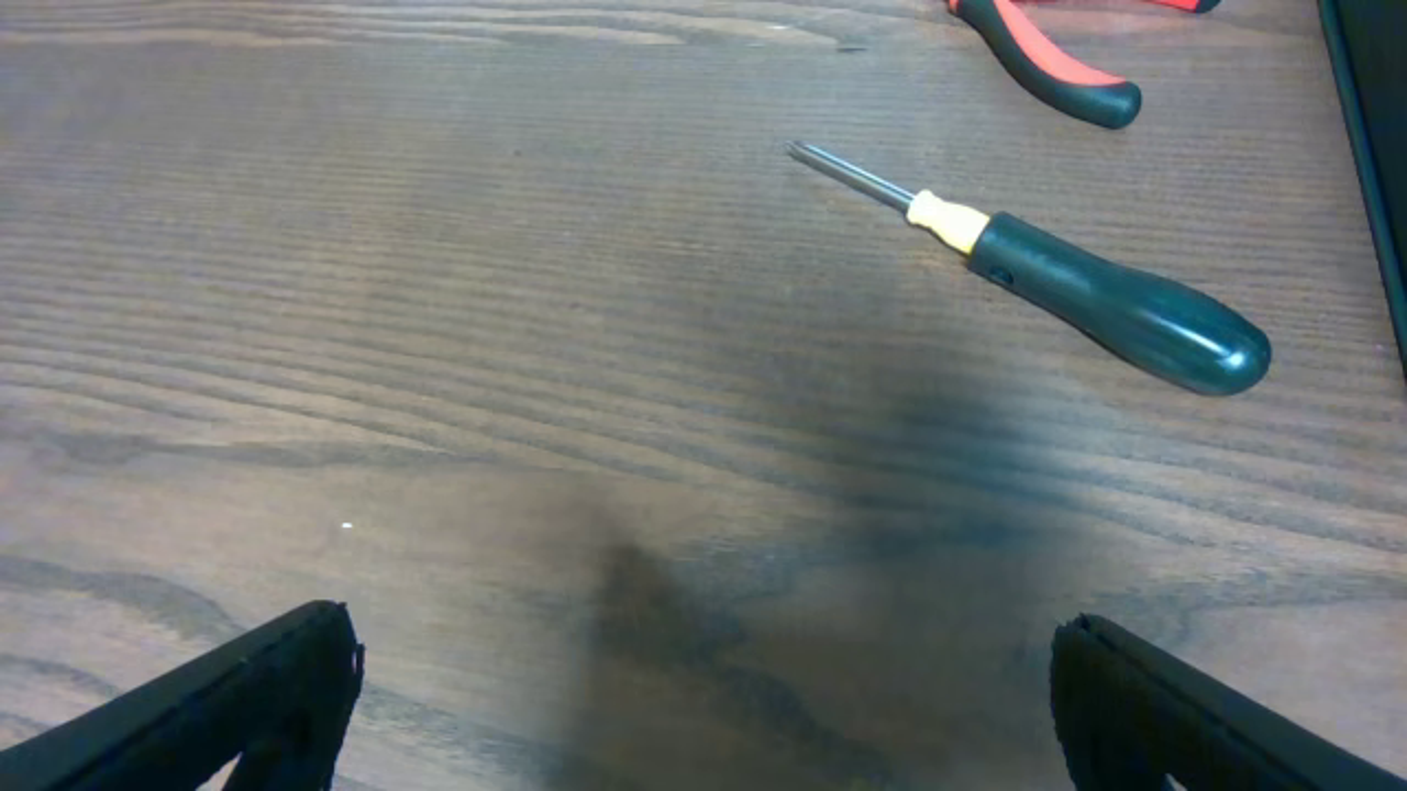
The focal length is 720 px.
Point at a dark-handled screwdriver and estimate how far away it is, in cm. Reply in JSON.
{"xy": [1150, 317], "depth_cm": 18.0}
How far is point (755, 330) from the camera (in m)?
0.213
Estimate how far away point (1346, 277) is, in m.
0.195
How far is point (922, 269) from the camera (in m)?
0.215
